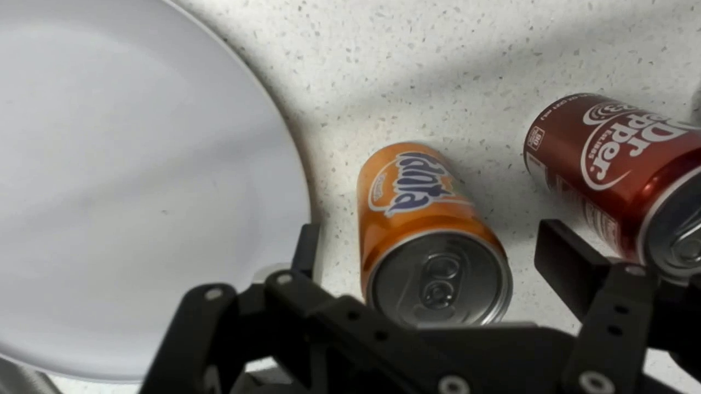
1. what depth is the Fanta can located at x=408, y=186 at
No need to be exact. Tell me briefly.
Estimated at 17 cm.
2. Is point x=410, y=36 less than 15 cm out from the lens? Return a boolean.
False
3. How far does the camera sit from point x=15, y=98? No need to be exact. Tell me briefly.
21 cm, roughly.
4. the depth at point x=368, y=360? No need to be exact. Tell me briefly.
I'd say 8 cm.
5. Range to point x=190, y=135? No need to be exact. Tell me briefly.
The depth is 22 cm.
